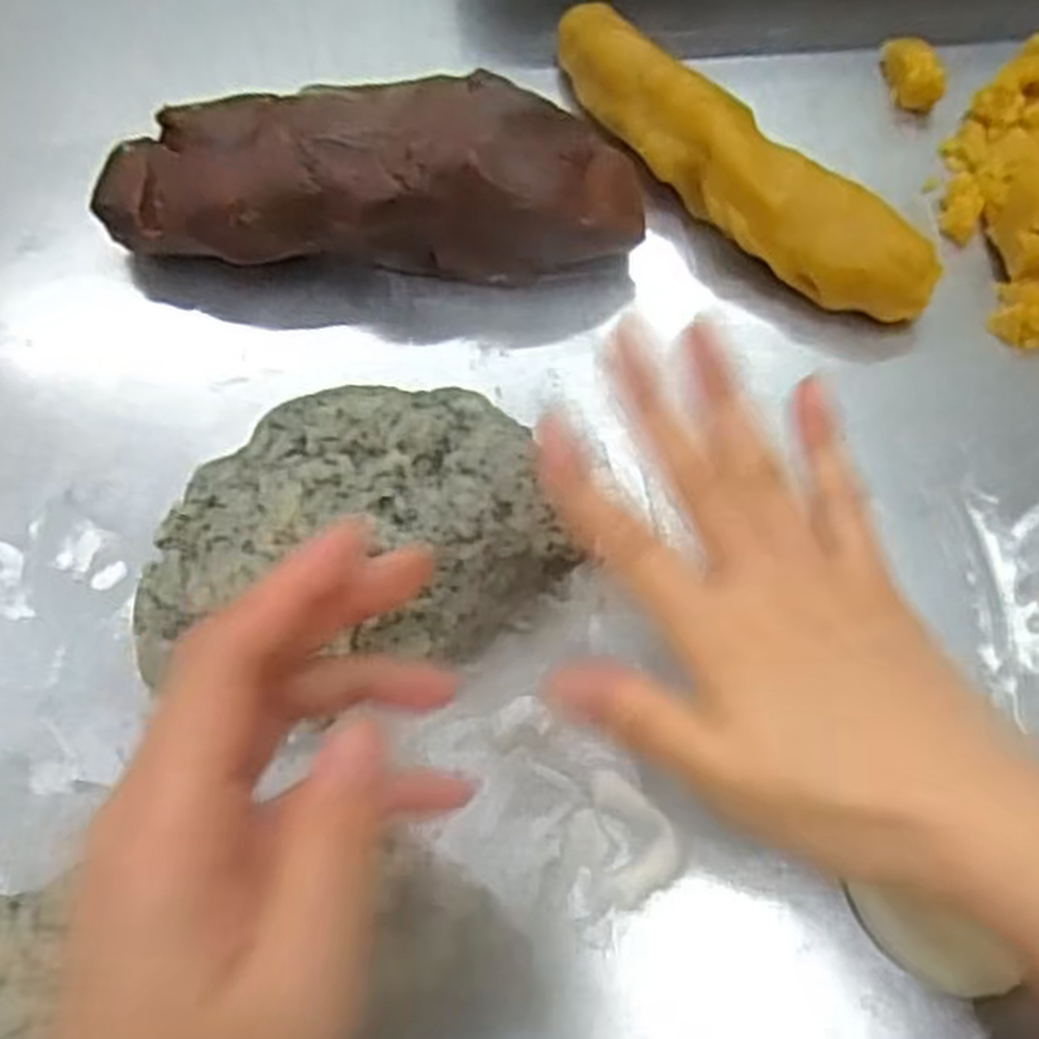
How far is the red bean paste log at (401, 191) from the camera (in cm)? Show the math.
Endpoints: (96, 183), (643, 183)
Actual size ≈ 20.6 cm
Size in pixels = 643 - 96 = 547 px
Focal length ≈ 1020 px
Depth = focal length × actual size / size in pixels = 1020 × 20.6 / 547 = 38.4 cm
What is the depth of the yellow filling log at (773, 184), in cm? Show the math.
Endpoints: (558, 46), (926, 308)
Actual size ≈ 17.8 cm
Size in pixels = √((926 - 558)² + (308 - 46)²) = 452 px
Depth = focal length × actual size / size in pixels = 1020 × 17.8 / 452 = 40.2 cm
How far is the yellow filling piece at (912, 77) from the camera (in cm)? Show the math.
Endpoints: (912, 38), (912, 115)
Actual size ≈ 3.4 cm
Size in pixels = 115 - 38 = 77 px
Depth = focal length × actual size / size in pixels = 1020 × 3.4 / 77 = 45.0 cm
